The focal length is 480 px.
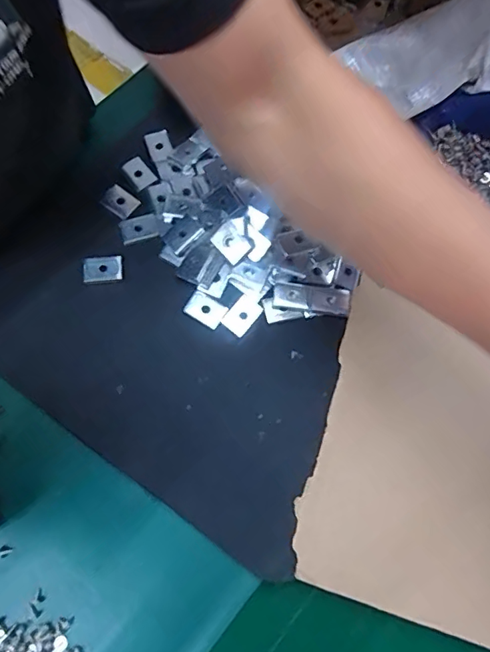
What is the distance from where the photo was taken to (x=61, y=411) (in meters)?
0.331

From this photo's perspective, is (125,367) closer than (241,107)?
No

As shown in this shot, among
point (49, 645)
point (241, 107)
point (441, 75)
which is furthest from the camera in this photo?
point (441, 75)

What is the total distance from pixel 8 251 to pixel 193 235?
0.461 feet

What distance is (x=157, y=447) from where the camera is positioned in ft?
1.057

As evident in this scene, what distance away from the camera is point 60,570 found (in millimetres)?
303

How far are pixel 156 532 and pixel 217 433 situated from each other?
0.074m

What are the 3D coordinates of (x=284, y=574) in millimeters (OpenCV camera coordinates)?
(24, 155, 299)

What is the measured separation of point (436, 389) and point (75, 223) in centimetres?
29.9

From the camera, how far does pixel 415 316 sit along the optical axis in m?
0.359

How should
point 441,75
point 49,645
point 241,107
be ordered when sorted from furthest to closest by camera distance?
1. point 441,75
2. point 49,645
3. point 241,107

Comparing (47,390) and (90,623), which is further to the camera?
(47,390)

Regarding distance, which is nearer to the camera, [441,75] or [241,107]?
[241,107]

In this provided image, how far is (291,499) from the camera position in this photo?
0.312m

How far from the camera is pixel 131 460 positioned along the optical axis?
321 mm

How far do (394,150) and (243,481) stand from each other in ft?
0.717

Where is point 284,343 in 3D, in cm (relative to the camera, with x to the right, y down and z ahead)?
(2.9, 1.3, 34.9)

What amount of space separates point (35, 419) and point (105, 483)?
0.216 feet

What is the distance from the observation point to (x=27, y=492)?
31.6 centimetres

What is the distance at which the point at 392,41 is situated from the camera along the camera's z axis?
34.5cm

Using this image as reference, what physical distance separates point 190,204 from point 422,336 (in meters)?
0.203

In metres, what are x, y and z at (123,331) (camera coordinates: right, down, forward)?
(-0.088, 0.004, 0.347)

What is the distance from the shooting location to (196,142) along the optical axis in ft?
1.287
